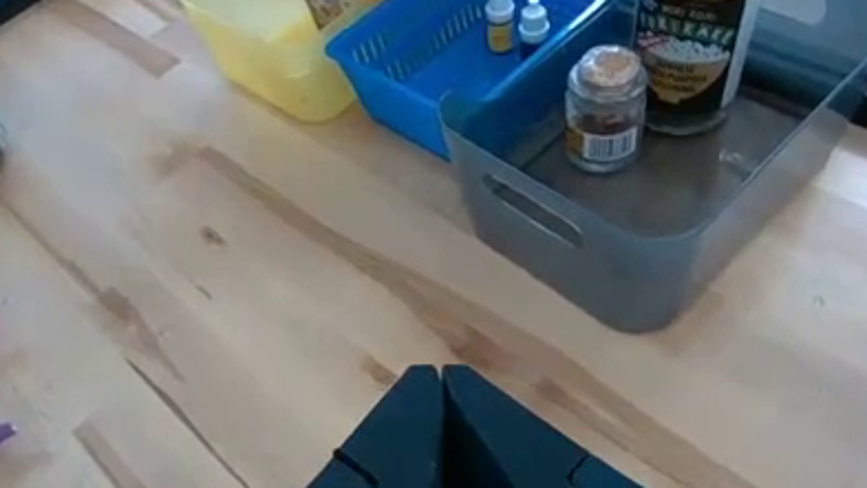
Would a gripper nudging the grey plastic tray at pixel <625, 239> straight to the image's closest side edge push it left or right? right
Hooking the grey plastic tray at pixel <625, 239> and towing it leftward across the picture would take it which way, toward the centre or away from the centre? toward the centre
